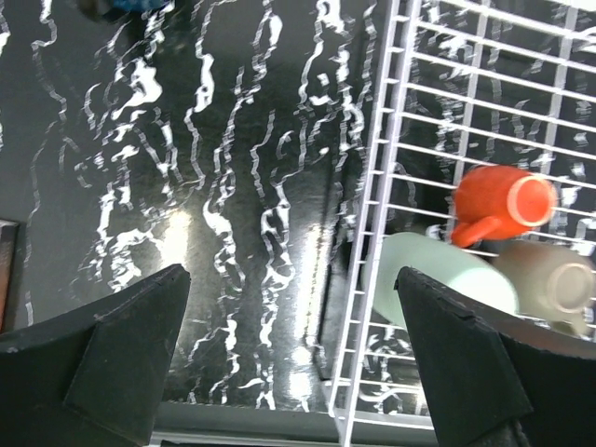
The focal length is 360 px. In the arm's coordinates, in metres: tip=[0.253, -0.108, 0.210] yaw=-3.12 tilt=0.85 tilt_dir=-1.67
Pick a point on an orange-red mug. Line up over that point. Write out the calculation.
Orange-red mug: pixel (501, 200)
Where the gripper would land: (267, 241)
Error right in the picture ≈ 0.170 m
Error up in the picture ≈ 0.039 m
Picture right, in the arm's axes = (cos(yaw), sin(yaw)) = (cos(-3.12), sin(-3.12)) = (-1.000, -0.022)
Picture up, in the arm's axes = (-sin(yaw), cos(yaw)) = (0.022, -1.000)
Move = error right * picture right + error up * picture up = 0.170 * (-1.000, -0.022) + 0.039 * (0.022, -1.000) = (-0.169, -0.043) m
Target = tip + move = (0.253, -0.108) + (-0.169, -0.043) = (0.084, -0.151) m
Length of the move = sqrt((-0.169)^2 + (-0.043)^2) = 0.174 m
Already lined up (within 0.02 m)? 0.174 >= 0.02, so no
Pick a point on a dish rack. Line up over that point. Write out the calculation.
Dish rack: pixel (443, 81)
Where the gripper would land: (267, 241)
Error right in the picture ≈ 0.173 m
Error up in the picture ≈ 0.162 m
Picture right, in the arm's axes = (cos(yaw), sin(yaw)) = (cos(-3.12), sin(-3.12)) = (-1.000, -0.022)
Picture up, in the arm's axes = (-sin(yaw), cos(yaw)) = (0.022, -1.000)
Move = error right * picture right + error up * picture up = 0.173 * (-1.000, -0.022) + 0.162 * (0.022, -1.000) = (-0.169, -0.166) m
Target = tip + move = (0.253, -0.108) + (-0.169, -0.166) = (0.084, -0.274) m
Length of the move = sqrt((-0.169)^2 + (-0.166)^2) = 0.237 m
Already lined up (within 0.02 m)? 0.237 >= 0.02, so no
